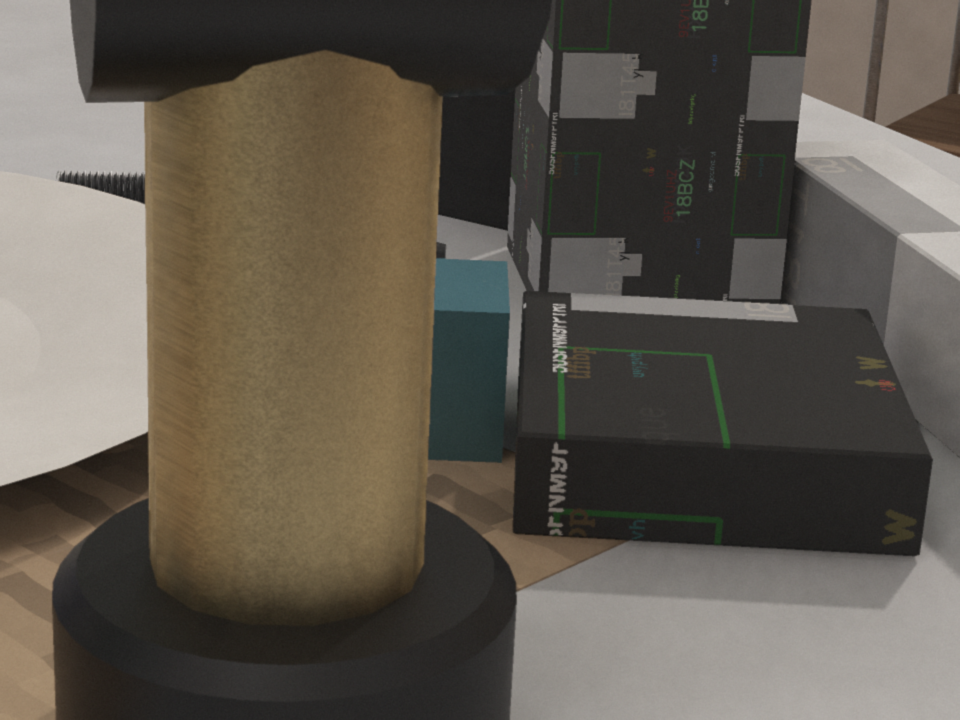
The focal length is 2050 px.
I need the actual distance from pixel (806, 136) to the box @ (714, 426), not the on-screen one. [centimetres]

34.9cm

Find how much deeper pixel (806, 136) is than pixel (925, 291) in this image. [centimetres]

26.5cm

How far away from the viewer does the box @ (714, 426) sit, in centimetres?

43.5cm

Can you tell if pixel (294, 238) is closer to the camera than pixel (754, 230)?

Yep

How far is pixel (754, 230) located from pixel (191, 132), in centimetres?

29.1cm

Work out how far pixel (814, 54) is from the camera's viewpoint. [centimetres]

297.3cm

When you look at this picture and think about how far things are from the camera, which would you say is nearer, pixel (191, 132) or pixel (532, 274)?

Pixel (191, 132)

